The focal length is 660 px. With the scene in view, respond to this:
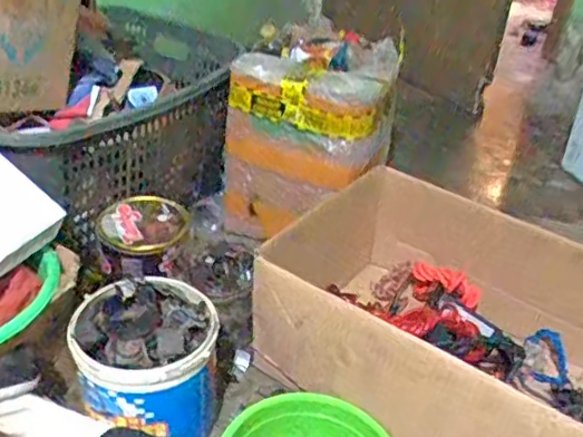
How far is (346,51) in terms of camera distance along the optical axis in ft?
4.173

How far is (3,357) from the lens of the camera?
2.610 feet

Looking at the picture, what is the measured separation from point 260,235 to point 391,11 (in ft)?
1.583

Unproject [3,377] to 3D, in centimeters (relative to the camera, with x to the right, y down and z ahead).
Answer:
(-35.2, 19.4, 79.5)

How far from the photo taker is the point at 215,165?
1.258 metres

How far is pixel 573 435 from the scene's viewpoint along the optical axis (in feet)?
2.288

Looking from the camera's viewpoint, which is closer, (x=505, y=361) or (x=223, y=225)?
(x=505, y=361)

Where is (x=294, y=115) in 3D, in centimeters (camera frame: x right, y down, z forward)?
(0.6, -18.0, 114.4)

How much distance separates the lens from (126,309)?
0.795m

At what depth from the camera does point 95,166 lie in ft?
3.435

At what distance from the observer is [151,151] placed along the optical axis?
126.7 cm

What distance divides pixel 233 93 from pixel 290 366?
0.506 meters

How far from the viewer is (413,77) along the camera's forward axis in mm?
1506

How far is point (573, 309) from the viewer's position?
1.060 metres

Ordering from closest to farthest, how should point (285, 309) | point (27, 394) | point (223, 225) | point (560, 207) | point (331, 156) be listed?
point (27, 394) → point (285, 309) → point (331, 156) → point (223, 225) → point (560, 207)

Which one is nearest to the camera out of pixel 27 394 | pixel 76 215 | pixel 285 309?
pixel 27 394

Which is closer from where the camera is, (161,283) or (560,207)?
(161,283)

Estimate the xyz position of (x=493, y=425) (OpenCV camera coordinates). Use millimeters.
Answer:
(226, 231, 741)

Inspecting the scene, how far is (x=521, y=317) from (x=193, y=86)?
2.348 ft

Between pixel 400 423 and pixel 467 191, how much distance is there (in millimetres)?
919

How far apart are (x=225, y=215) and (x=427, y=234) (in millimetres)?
389

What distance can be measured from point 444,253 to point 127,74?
2.134 feet

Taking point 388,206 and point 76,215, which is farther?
point 388,206
